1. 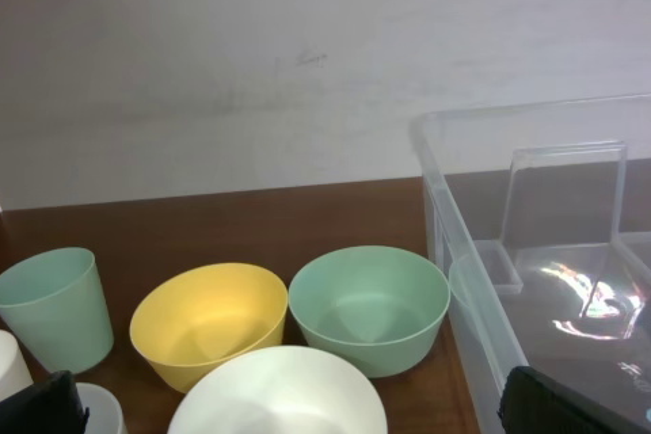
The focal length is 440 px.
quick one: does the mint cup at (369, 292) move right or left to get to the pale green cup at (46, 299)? left
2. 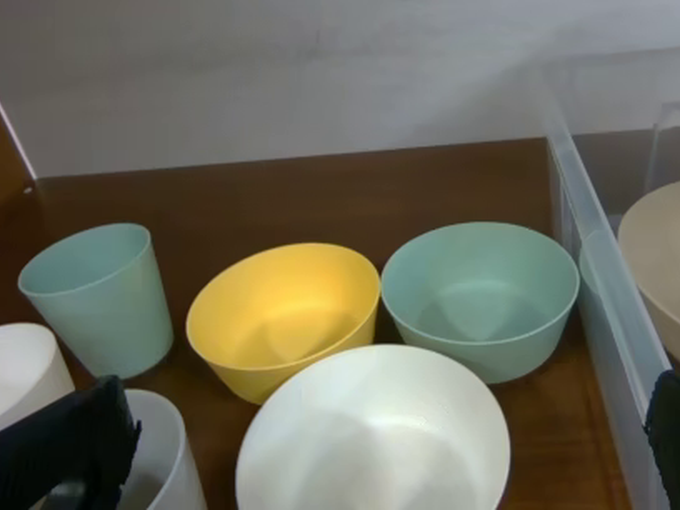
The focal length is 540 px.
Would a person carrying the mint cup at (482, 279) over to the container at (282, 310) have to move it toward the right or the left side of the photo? left
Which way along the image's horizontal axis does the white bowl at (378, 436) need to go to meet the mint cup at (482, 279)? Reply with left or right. right
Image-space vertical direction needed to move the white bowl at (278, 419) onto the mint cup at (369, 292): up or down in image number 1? up
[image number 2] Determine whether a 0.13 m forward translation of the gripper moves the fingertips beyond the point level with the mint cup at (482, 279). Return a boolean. false
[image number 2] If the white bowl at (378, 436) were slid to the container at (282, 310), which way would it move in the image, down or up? up
